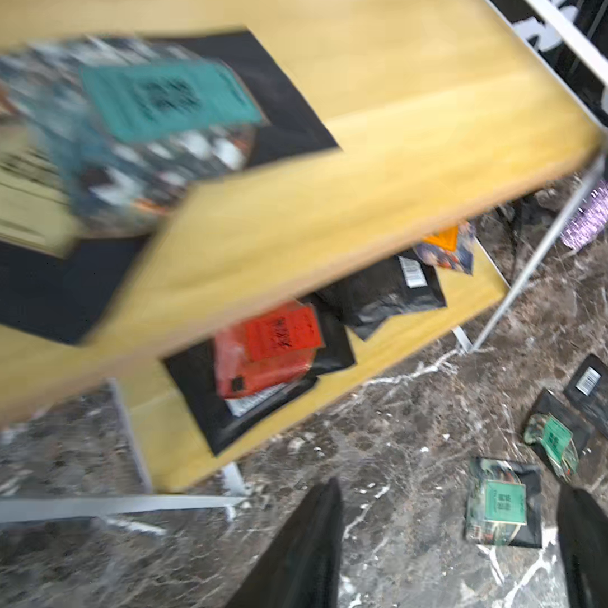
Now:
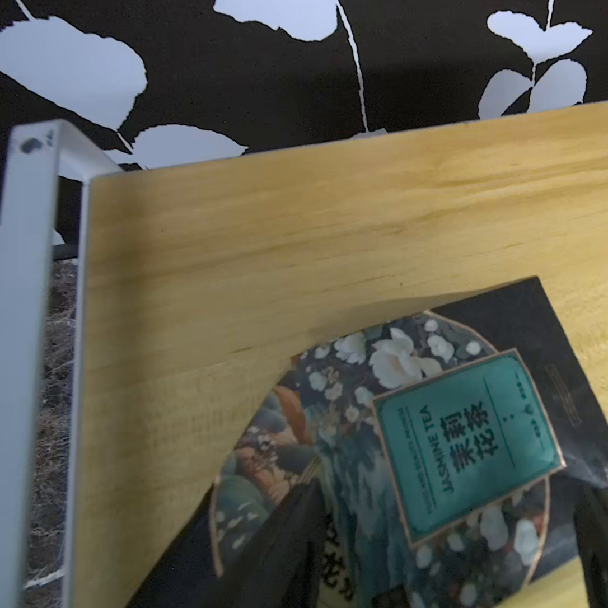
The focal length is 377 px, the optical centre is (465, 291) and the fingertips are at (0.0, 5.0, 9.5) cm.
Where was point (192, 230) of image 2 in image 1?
out of view
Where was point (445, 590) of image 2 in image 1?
[148, 173]
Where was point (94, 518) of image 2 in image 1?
out of view
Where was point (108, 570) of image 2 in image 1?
out of view
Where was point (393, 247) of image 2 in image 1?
[104, 5]
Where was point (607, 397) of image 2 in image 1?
[306, 87]
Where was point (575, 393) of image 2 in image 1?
[276, 82]
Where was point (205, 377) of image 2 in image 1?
out of view
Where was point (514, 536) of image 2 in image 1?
[215, 149]
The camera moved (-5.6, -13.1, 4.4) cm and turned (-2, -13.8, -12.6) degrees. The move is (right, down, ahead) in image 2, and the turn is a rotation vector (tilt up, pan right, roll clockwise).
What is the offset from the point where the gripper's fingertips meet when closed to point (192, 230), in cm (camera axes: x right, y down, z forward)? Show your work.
In image 1: out of view, so can't triangulate
Depth: about 13.2 cm
Right of the camera = (x - centre x) * depth / focal length = (192 - 465) * 13.2 / 377 = -9.6 cm
Down from the camera = (y - centre y) * depth / focal length = (230 - 291) * 13.2 / 377 = -2.1 cm
Offset = (right, down, depth) - fingertips = (-9.6, -2.1, 13.2) - (0.0, 5.0, 9.5) = (-9.6, -7.1, 3.7) cm
Would closing now pinch that exact spot? no
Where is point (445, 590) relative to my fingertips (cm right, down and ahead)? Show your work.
In image 1: (148, 173)
Lens distortion: small
With the camera's turn undone = (148, 173) rotated by (2, 13.8, 12.6) degrees = (304, 127)
Shift in y = 127 - 590 = -463 px
Pixels from centre = 127 - 291 = -164 px
Depth = (focal length * move down - pixels from centre * move ahead) / shift = (377 * (-13.1) - (-164) * 4.4) / (-463) = (-4938.7 - (-721.6)) / (-463) = -4217.1 / (-463) = 9.1 cm
Right of the camera: about -0.5 cm
Down from the camera: about 6.8 cm
Offset = (right, down, depth) - fingertips = (-0.5, 6.8, 9.1) - (0.0, 5.0, 9.5) = (-0.5, 1.8, -0.4) cm
Would closing now pinch that exact spot? maybe
